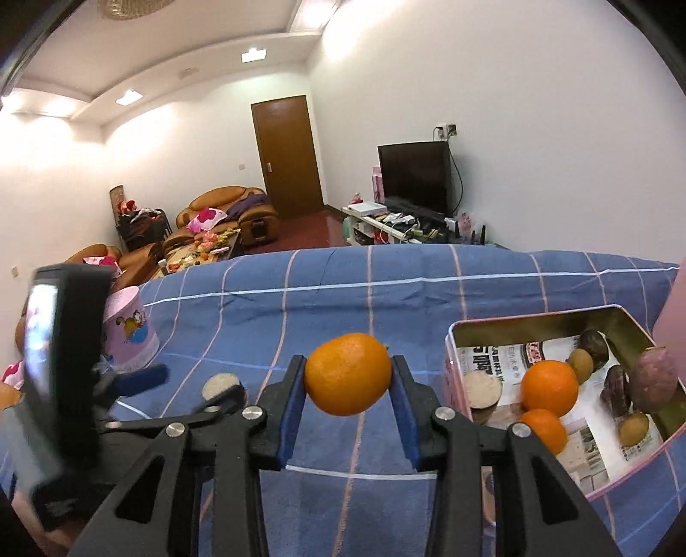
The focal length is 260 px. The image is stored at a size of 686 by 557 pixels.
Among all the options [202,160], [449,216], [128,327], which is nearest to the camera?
[128,327]

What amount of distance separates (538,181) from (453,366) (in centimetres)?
118.9

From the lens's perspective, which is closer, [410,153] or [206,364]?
[206,364]

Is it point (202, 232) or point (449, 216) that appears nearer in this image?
point (449, 216)

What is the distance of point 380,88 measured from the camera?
1.72 meters

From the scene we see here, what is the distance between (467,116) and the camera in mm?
1085

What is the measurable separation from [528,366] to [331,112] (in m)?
3.67

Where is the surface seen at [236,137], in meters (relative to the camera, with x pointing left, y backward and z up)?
(1.696, -3.317, 2.455)

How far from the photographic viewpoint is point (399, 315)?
239 millimetres

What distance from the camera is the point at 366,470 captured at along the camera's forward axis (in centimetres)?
14.0

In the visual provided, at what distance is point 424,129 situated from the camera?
4.837 feet

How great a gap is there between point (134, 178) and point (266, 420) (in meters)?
4.77

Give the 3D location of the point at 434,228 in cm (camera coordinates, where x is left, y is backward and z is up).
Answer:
(-50.0, -138.7, 37.4)

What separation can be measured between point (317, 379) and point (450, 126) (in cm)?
164.9

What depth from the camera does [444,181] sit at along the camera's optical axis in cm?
130.2

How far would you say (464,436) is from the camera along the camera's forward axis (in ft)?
0.20

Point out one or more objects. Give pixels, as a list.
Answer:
- open pink tin [622, 315]

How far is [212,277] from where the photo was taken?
31.5 cm
